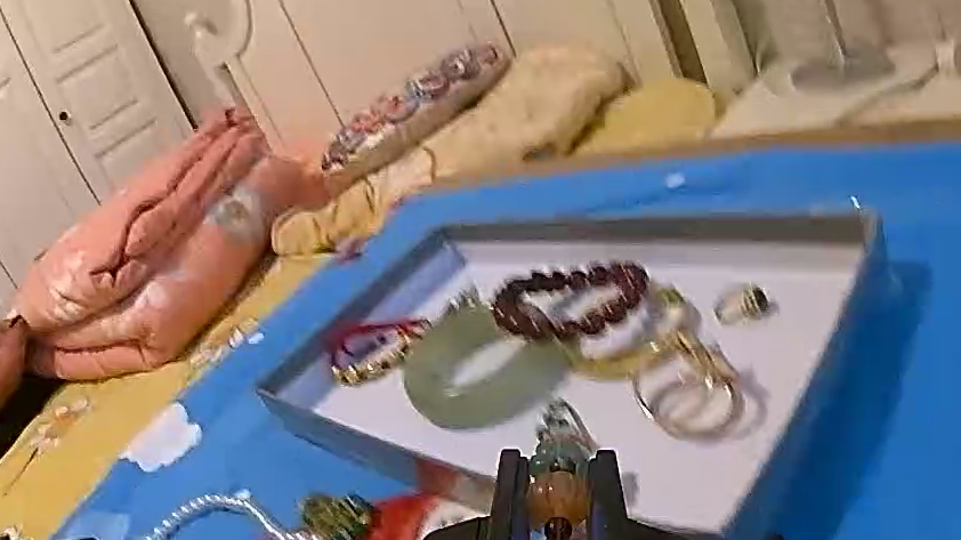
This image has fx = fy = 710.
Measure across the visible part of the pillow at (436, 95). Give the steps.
True size: about 37.6 cm
Endpoints: (322, 171), (503, 51)
Size in the image = sqrt((503 - 322)^2 + (171 - 51)^2) = 217 px
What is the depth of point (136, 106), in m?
2.061
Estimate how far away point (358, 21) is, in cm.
145.8
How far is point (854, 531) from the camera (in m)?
0.198
